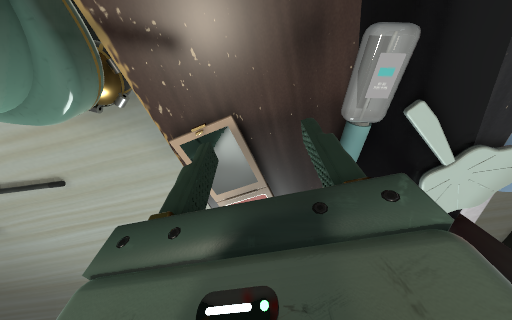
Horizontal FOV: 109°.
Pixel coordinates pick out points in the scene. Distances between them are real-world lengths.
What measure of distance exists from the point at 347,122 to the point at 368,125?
18 millimetres

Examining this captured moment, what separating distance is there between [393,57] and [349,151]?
82 mm

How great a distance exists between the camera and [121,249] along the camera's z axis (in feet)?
0.214

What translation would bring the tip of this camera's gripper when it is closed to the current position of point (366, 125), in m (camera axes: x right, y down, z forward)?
(0.100, -0.016, 0.017)

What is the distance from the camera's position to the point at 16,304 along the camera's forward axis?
1.617m

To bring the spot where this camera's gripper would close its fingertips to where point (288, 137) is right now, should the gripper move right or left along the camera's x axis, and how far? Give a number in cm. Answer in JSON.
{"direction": "right", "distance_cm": 3.4}

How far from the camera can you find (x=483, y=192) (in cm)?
23.5

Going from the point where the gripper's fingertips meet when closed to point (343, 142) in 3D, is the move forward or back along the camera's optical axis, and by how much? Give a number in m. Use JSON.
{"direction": "forward", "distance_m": 0.031}

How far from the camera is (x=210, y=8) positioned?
0.135 metres

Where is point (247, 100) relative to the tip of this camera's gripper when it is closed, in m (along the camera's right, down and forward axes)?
(-0.009, -0.041, 0.021)

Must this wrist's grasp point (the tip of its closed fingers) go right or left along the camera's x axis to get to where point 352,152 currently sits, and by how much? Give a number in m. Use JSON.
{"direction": "right", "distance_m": 0.094}

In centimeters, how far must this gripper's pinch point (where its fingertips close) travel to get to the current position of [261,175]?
7.1

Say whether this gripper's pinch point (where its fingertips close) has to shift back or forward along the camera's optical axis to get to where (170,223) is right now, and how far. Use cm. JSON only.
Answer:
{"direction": "back", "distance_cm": 8.3}

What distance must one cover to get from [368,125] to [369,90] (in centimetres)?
3.4

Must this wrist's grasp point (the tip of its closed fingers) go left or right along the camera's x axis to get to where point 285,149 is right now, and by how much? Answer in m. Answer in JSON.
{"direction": "right", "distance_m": 0.032}

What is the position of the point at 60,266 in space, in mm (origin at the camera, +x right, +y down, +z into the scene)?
(-1325, 722, 1252)

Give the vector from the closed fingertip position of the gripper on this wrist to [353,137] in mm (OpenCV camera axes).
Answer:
(91, -6, 22)

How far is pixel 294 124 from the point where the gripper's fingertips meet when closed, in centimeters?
5.6

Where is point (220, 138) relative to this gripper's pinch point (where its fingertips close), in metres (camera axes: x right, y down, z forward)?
(-0.037, -0.007, 0.035)

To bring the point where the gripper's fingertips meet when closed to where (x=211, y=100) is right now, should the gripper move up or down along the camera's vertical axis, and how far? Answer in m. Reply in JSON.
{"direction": "up", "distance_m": 0.040}
